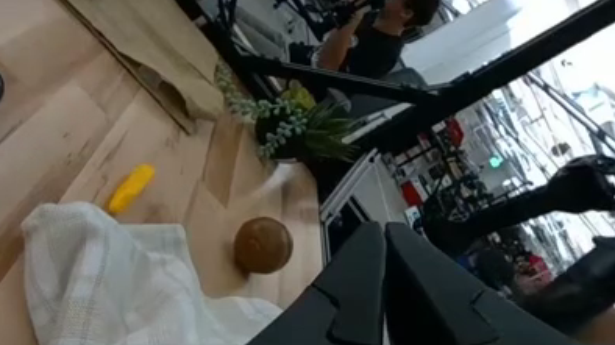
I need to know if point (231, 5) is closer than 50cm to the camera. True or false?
false
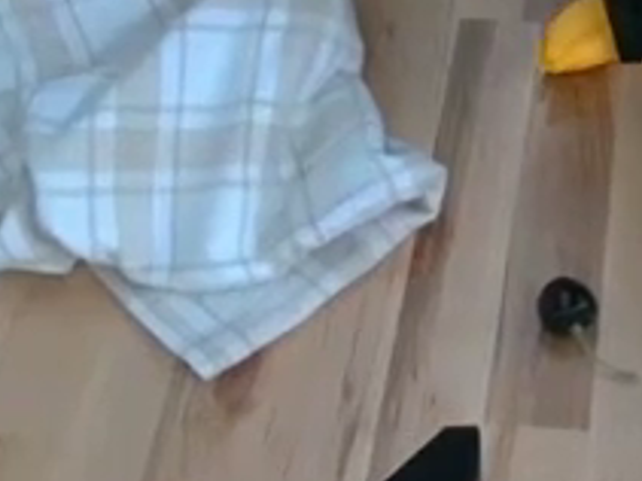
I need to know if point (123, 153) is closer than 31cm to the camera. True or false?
false
